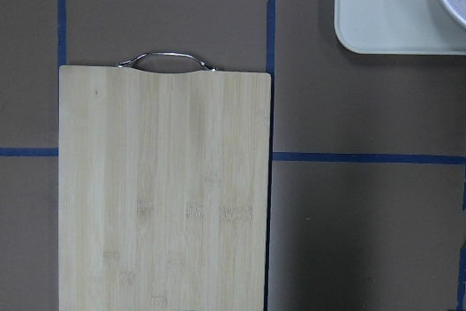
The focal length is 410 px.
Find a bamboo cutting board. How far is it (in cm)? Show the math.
Pixel: (163, 153)
Opposite edges: (59, 207), (266, 213)
Span in pixels = √((266 - 59)² + (213 - 207)²) = 207 px
Physical span ≈ 23.8 cm
Depth = focal length × physical span / span in pixels = 410 × 23.8 / 207 = 47.1 cm
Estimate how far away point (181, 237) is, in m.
0.472
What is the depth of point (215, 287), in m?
0.478
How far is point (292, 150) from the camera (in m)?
0.482
